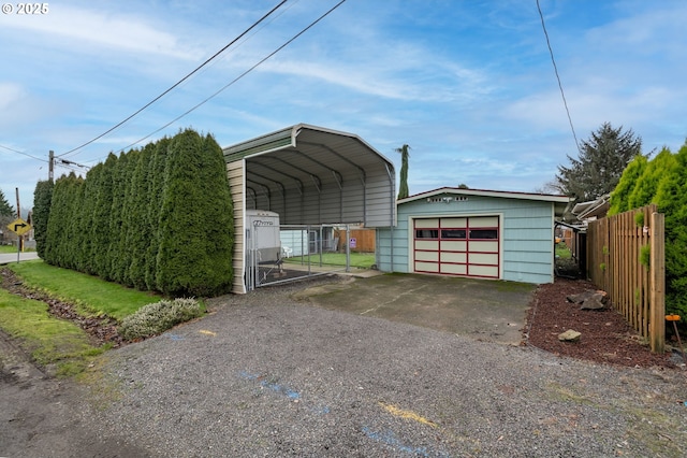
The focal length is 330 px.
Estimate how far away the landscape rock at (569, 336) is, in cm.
453.9
